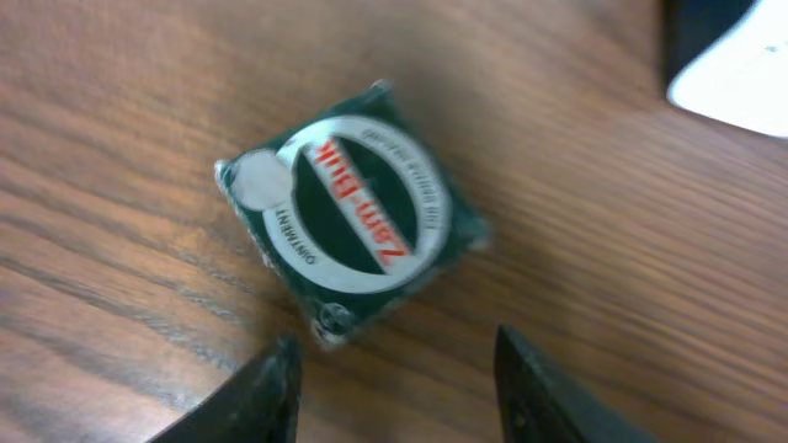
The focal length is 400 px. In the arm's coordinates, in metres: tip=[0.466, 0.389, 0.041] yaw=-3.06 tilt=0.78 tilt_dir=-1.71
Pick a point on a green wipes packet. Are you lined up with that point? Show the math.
Green wipes packet: pixel (353, 211)
Spot straight below the gripper: (364, 363)
Offset right in the picture ≈ -0.009 m
Offset up in the picture ≈ 0.042 m
Picture right, in the arm's axes = (cos(yaw), sin(yaw)) = (cos(-3.06), sin(-3.06)) = (-0.997, -0.082)
Picture up, in the arm's axes = (-sin(yaw), cos(yaw)) = (0.082, -0.997)
Move = offset right * picture right + offset up * picture up = -0.009 * (-0.997, -0.082) + 0.042 * (0.082, -0.997) = (0.012, -0.041) m
Target = tip + move = (0.466, 0.389) + (0.012, -0.041) = (0.478, 0.348) m
Length of the move = sqrt(0.012^2 + (-0.041)^2) = 0.043 m
Lined up (within 0.02 m)? 0.043 >= 0.02, so no
